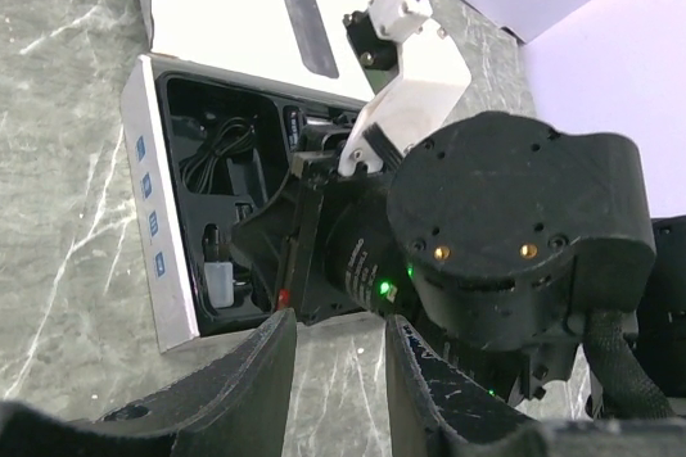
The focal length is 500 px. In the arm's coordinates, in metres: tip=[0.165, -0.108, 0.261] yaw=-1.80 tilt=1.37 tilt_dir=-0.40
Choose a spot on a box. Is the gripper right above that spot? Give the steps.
Box: at (247, 30)
Where the gripper would land: (95, 409)
Offset right in the image ~ 0.034 m
Offset up in the image ~ 0.312 m
Image right, in the arm's axes = (cos(yaw), sin(yaw)) = (cos(-1.80), sin(-1.80)) = (-0.227, -0.974)
Image up, in the arm's axes = (-sin(yaw), cos(yaw)) = (0.974, -0.227)
Move = offset right * image right + offset up * image up = 0.034 * (-0.227, -0.974) + 0.312 * (0.974, -0.227) = (0.296, -0.104) m
Target = tip + move = (0.165, -0.108) + (0.296, -0.104) = (0.461, -0.212) m
Length of the move = sqrt(0.296**2 + (-0.104)**2) = 0.314 m
Lined up (within 0.02 m)? 0.314 >= 0.02, so no
